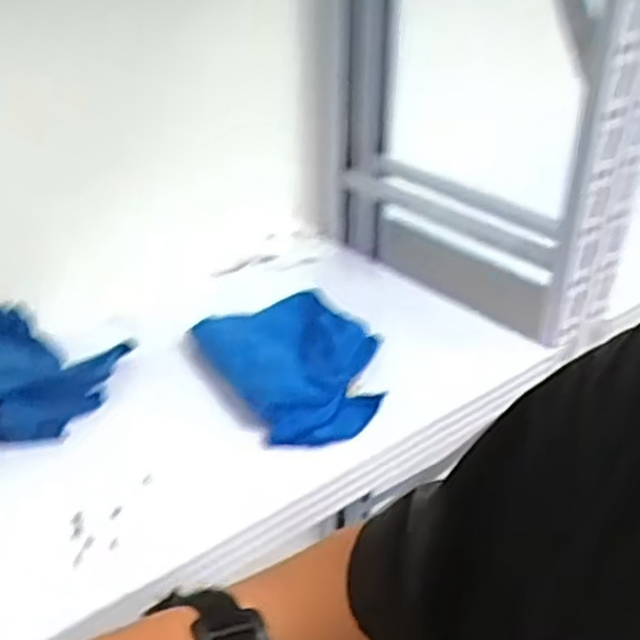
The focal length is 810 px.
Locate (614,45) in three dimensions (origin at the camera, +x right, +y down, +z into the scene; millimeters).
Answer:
(259, -241, 750)

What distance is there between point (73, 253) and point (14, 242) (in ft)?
0.290

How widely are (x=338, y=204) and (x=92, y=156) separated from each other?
0.344 metres

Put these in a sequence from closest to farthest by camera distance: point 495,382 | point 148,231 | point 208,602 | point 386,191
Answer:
point 208,602, point 495,382, point 386,191, point 148,231

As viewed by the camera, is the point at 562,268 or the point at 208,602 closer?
the point at 208,602

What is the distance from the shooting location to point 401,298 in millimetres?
1109

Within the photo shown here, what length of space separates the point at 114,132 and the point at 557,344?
0.589 metres

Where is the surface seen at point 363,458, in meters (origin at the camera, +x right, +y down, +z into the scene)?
(0.042, 0.132, 0.766)

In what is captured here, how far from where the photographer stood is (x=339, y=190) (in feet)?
3.712

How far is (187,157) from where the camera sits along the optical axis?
1085 millimetres

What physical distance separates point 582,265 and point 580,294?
0.039 m

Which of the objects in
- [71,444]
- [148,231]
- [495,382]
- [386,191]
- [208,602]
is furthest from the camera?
[148,231]

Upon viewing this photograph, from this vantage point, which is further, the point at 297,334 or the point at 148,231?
the point at 148,231

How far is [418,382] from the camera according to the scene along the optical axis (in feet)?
2.721

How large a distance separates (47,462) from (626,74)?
655 millimetres

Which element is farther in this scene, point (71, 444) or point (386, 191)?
point (386, 191)

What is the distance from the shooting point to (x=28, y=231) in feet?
3.868

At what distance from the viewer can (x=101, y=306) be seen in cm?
135.2

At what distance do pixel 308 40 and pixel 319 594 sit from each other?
2.411 ft

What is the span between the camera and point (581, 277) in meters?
0.886

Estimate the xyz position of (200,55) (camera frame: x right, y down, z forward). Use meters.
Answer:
(-0.124, -0.272, 0.855)

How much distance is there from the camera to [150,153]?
1.066 meters

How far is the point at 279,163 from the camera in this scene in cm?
118.2
